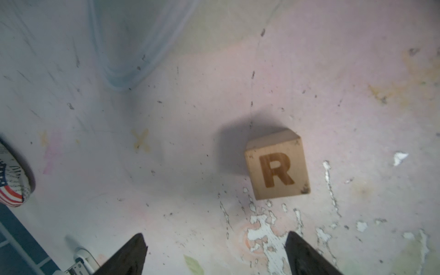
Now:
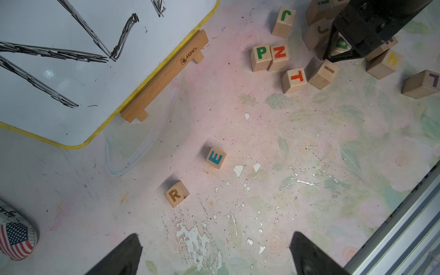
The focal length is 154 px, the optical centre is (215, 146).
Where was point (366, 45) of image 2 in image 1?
moved
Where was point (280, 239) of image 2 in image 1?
out of view
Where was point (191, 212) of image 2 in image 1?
[295, 201]
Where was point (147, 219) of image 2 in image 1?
[187, 192]
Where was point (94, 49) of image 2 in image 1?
out of view
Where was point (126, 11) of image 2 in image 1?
out of view
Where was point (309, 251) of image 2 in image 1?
on the gripper
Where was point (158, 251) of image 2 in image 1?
[208, 249]
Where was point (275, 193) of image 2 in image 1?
out of view
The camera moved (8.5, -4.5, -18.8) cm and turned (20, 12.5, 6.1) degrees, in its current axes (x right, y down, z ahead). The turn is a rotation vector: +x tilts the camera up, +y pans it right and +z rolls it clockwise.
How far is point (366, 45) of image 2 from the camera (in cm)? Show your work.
Match in image 1: it moved, so can't triangulate
Estimated depth ~ 19.7 cm
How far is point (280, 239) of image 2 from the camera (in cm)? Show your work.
Match in image 1: out of view, so can't triangulate
Estimated depth ~ 28.3 cm
